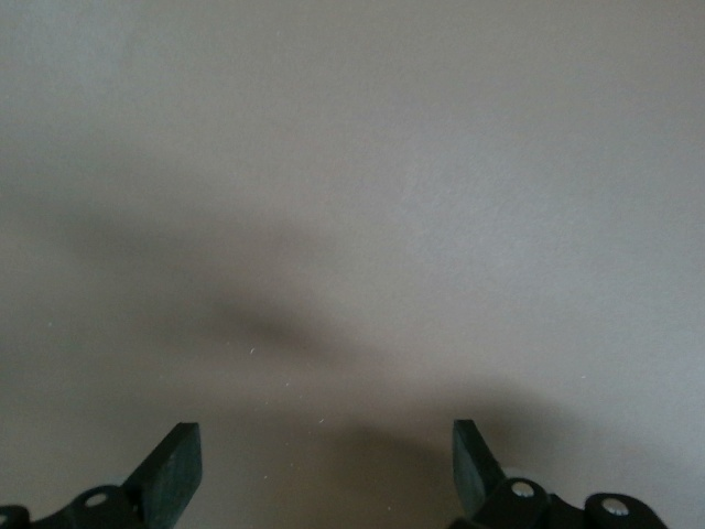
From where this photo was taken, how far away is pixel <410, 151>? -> 9.9 inches
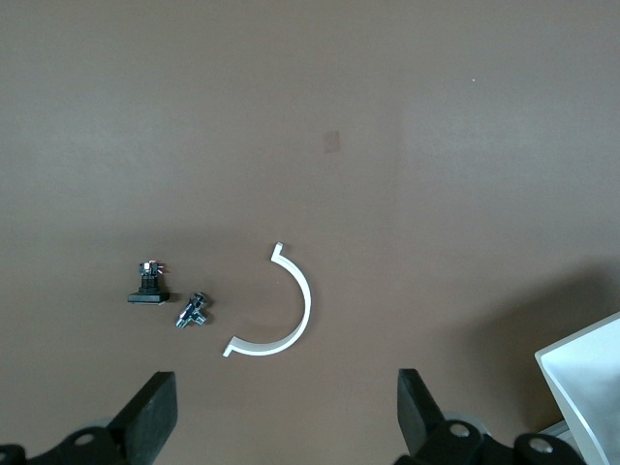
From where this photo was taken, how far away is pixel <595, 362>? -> 17.2 inches
